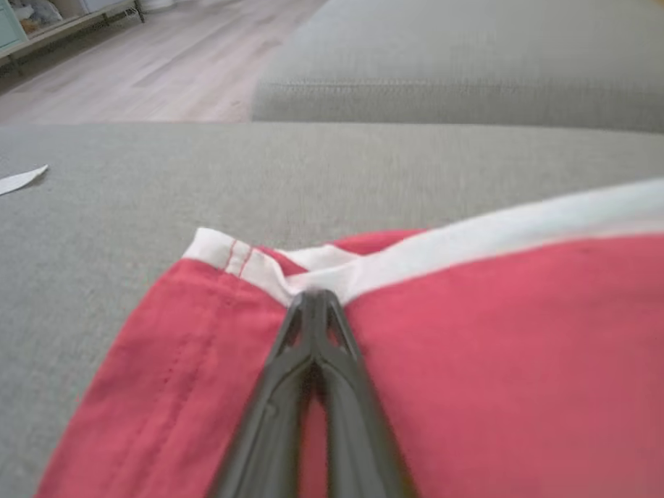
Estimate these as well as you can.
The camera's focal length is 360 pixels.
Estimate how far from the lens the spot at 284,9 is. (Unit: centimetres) 226.8 cm
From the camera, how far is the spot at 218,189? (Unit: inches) 7.2 in
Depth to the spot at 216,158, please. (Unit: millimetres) 214 mm
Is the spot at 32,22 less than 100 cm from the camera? no
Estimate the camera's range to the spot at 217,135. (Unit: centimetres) 24.5 cm
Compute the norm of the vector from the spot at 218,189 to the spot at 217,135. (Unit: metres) 0.080 m
